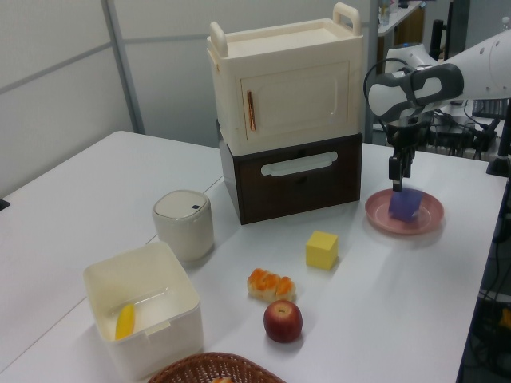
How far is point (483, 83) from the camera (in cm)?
80.3
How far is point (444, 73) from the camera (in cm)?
84.2
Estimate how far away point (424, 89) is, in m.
0.89
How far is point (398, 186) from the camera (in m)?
1.21
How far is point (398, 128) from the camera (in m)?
1.16
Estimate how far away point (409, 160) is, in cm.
124.4
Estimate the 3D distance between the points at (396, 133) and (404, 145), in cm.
3.5
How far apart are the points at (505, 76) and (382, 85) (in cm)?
27.1
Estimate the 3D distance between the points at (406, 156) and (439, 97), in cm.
33.1
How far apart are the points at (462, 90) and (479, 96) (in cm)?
3.0
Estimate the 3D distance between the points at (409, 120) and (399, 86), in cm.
19.6
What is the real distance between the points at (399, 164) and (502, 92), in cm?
38.3
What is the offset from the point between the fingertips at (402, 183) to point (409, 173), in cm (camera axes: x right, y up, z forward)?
2.4, 2.7, 1.7
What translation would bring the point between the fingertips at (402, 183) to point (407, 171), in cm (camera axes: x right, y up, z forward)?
2.0, 3.1, 1.7
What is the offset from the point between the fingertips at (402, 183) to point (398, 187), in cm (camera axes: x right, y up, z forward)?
-2.3, -1.1, -4.4
